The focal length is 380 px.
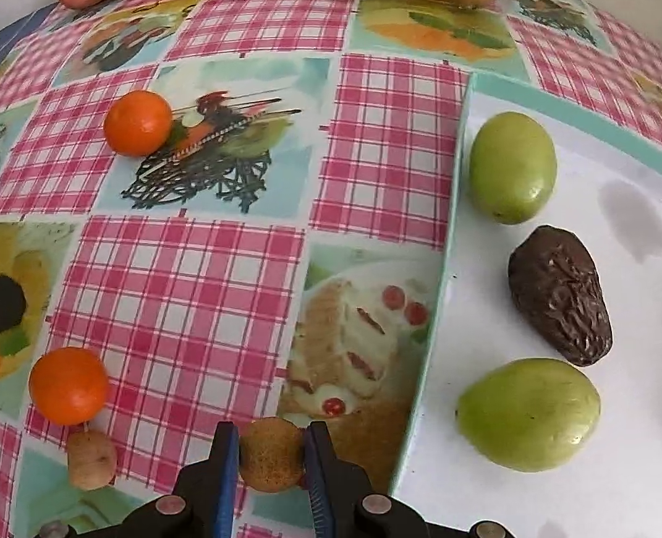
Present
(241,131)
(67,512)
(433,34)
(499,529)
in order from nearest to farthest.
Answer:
1. (499,529)
2. (67,512)
3. (241,131)
4. (433,34)

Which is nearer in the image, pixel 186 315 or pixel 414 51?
pixel 186 315

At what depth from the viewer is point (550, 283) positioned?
0.392 ft

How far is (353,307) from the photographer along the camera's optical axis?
0.151m

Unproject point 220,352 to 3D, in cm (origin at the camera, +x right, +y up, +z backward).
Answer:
(-4.4, -3.3, -14.5)

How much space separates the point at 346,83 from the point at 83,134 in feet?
0.561

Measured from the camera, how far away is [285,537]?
11.6 centimetres

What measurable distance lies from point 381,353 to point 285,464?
57mm

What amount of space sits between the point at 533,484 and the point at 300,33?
0.275 meters

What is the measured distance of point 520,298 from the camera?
0.133 m

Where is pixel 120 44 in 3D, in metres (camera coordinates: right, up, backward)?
(-0.159, 0.198, -0.240)

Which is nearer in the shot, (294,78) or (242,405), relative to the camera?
(242,405)

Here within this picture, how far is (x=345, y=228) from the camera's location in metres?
0.163

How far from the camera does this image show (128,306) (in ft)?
0.508

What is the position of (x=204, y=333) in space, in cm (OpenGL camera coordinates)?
(-5.2, -2.6, -14.9)

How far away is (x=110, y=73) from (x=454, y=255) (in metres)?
0.265

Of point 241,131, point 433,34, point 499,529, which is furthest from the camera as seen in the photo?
point 433,34

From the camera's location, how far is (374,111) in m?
0.190

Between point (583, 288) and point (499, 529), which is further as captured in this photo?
point (583, 288)

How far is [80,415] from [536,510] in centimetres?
18.8

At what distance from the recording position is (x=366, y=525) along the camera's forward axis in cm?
6.8

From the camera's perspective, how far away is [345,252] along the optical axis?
0.159m

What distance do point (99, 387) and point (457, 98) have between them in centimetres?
22.6
